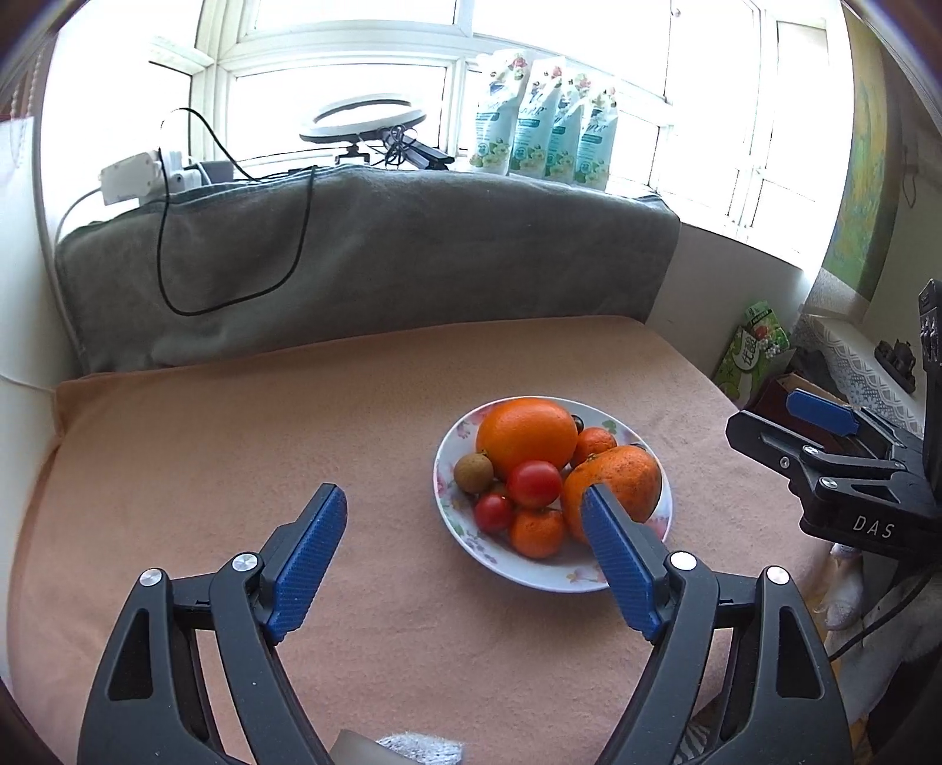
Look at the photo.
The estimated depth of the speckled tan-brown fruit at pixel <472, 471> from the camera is 23.2 centimeters.
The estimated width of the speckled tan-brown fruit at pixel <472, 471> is 2.6 centimeters.
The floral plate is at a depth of 20.1 centimeters.
